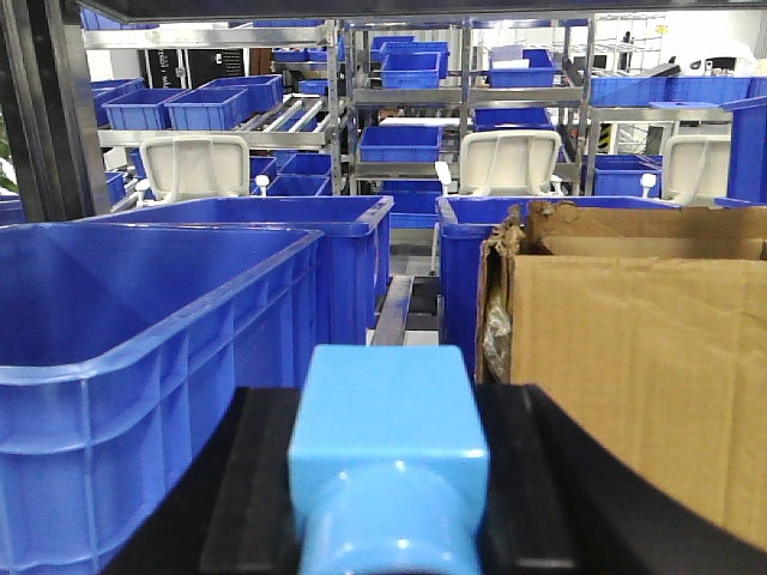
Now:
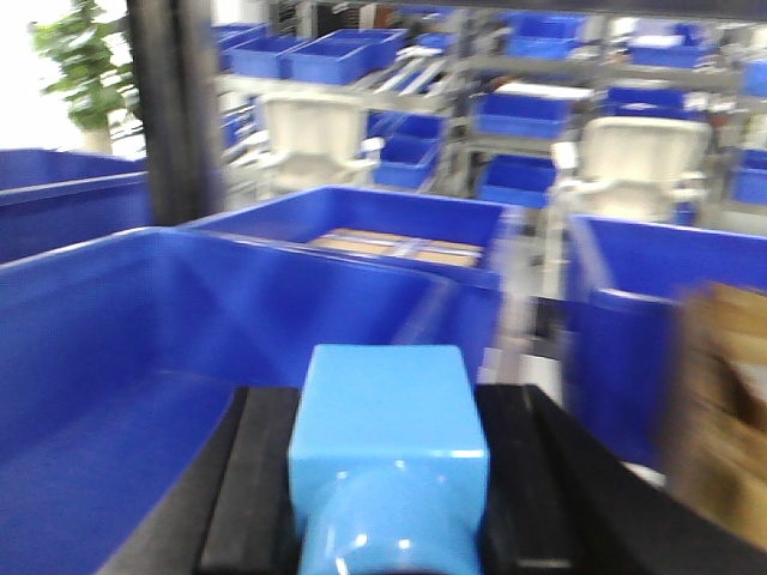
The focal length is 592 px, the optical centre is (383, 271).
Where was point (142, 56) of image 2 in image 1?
[7, 81]
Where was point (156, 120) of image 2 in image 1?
[27, 146]
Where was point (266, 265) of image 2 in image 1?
[151, 244]
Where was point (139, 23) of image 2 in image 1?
[2, 48]
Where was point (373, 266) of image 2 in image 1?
[250, 229]
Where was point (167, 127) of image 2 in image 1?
[39, 153]
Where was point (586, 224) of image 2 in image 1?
[452, 203]
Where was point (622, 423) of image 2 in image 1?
hidden
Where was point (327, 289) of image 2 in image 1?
[211, 257]
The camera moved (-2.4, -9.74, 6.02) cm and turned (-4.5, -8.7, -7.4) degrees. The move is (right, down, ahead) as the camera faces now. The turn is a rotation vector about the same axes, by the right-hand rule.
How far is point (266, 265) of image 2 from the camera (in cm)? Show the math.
Match in image 1: (151, 244)
Lens distortion: small
With the camera's turn undone = (151, 244) rotated by (4.5, 8.7, 7.4) degrees = (256, 176)
Parallax in y = 176 - 265 = -89 px
Pixels from centre = 176 - 271 = -95 px
Depth = (focal length · move down - pixels from centre · move ahead) / parallax = (592 · (-9.74) - (-95) · 6.02) / (-89) = (-5766.08 - (-571.9)) / (-89) = -5194.18 / (-89) = 58.4 cm
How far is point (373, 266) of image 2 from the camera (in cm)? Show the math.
Match in image 1: (250, 229)
Lens distortion: small
With the camera's turn undone = (250, 229) rotated by (4.5, 8.7, 7.4) degrees = (350, 172)
Parallax in y = 172 - 266 = -94 px
Pixels from centre = 172 - 271 = -99 px
Depth = (focal length · move down - pixels from centre · move ahead) / parallax = (592 · (-9.74) - (-99) · 6.02) / (-94) = (-5766.08 - (-595.98)) / (-94) = -5170.1 / (-94) = 55.0 cm
